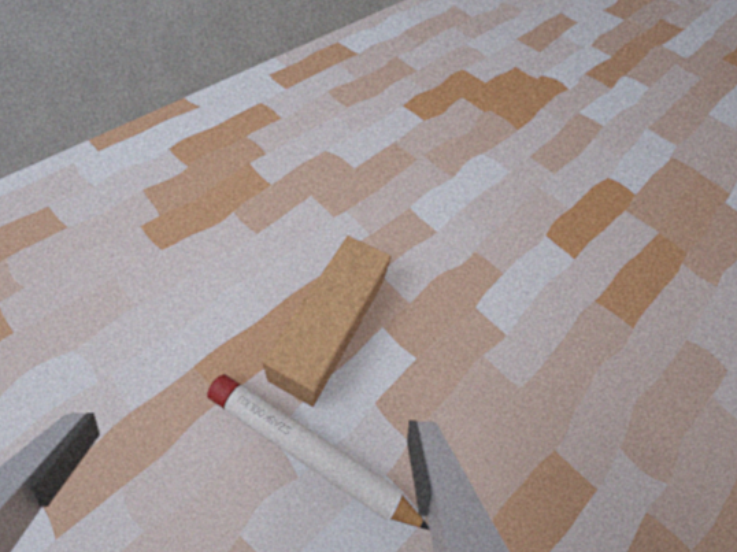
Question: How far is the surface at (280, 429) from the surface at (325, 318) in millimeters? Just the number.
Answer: 49

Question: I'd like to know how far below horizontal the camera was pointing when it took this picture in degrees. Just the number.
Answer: 58

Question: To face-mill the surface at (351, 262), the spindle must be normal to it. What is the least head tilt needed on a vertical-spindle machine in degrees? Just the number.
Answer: 0

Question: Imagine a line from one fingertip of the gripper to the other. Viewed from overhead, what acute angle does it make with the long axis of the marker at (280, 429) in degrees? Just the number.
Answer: 30

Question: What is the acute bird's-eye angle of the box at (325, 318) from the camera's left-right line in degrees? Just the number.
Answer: 64

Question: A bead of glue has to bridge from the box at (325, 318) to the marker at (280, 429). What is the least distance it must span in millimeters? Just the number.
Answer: 8

